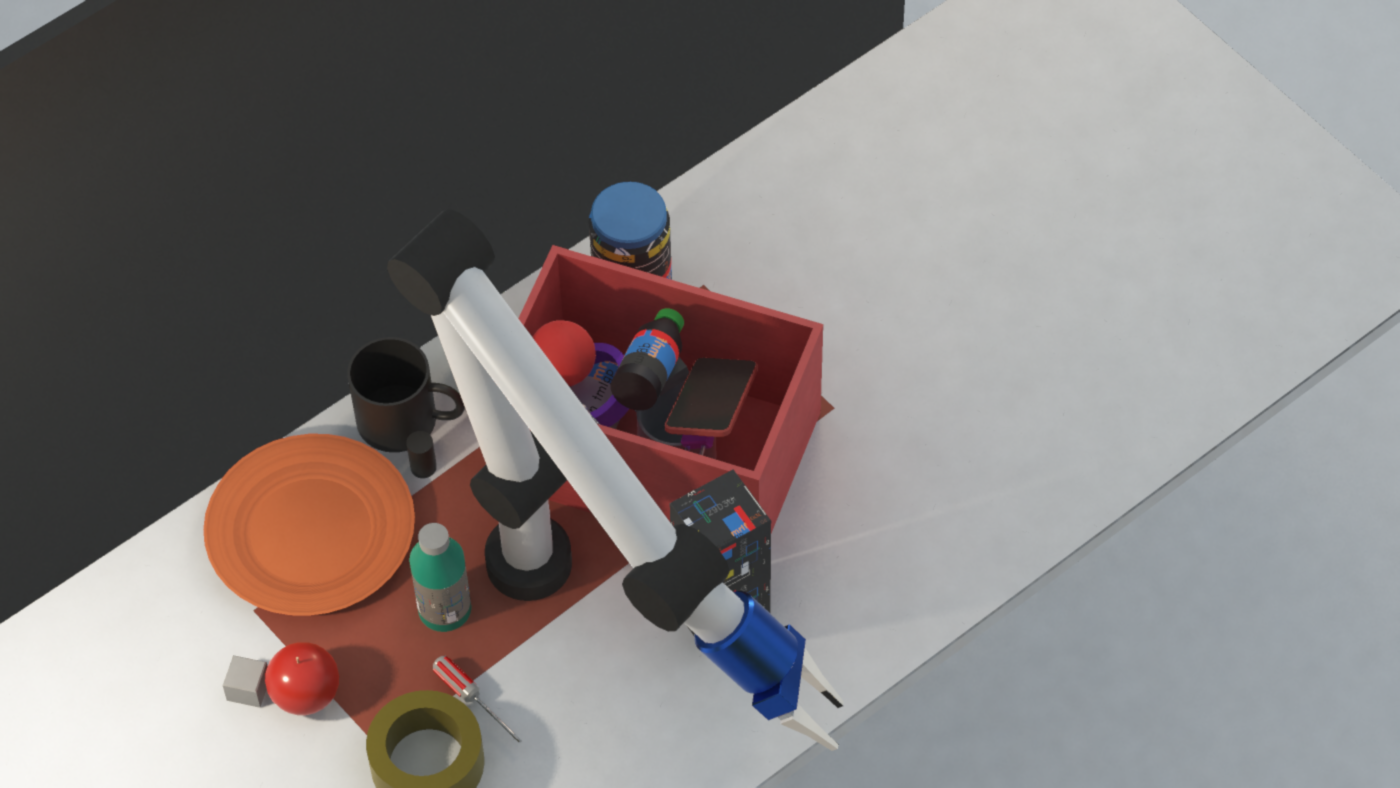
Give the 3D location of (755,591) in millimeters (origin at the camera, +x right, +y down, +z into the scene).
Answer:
(56, 200, 3433)

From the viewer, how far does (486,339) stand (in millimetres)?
3143

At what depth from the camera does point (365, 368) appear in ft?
11.884

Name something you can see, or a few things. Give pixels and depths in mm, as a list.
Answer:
- screwdriver [464, 686]: 3453 mm
- bottle [648, 361]: 3472 mm

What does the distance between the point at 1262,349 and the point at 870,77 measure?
0.561 m

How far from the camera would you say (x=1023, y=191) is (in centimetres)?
380.6

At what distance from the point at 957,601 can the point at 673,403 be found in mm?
367

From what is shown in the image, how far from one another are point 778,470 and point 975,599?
0.808 ft

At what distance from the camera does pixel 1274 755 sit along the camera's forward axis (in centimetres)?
440.3

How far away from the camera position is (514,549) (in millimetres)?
3478

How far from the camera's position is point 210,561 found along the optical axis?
3539 millimetres

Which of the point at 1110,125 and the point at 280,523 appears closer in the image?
the point at 280,523

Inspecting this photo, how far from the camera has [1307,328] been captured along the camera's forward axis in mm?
3701

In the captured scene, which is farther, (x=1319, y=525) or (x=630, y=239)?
(x=1319, y=525)

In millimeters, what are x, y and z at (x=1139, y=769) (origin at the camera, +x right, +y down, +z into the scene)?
(568, 486, 4395)

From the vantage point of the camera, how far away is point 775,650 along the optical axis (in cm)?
318.8

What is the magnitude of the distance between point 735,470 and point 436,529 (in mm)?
306
